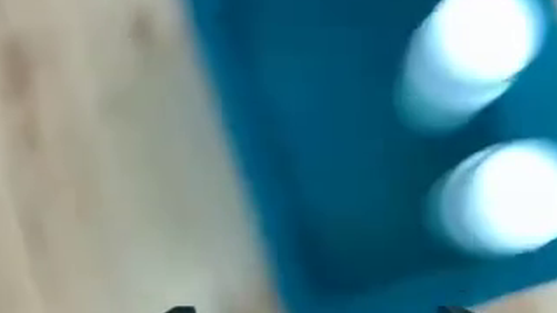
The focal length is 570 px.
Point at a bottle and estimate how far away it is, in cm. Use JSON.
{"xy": [477, 39], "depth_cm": 19.1}
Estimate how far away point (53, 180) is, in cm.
27.7
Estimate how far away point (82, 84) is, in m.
0.278
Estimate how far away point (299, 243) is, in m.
0.266
